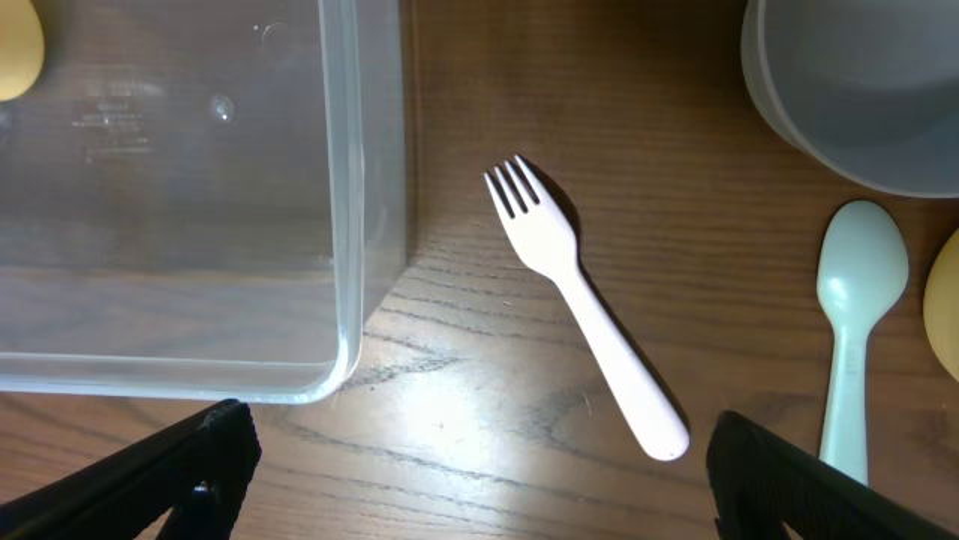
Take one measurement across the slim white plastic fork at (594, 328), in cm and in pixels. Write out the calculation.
Actual size ≈ 15.3 cm
Endpoints: (508, 177), (670, 460)
Size in the image = √((670 − 508)² + (460 − 177)²) = 326 px
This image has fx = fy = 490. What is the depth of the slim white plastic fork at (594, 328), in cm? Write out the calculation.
Distance from the camera = focal length × actual size / size in the image = 490 × 15.3 / 326 = 23.0 cm
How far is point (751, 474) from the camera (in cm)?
8.0
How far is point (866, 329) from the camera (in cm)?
20.5
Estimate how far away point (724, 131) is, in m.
0.200
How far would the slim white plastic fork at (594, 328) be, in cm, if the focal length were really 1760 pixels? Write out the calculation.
Distance from the camera = focal length × actual size / size in the image = 1760 × 15.3 / 326 = 82.6 cm
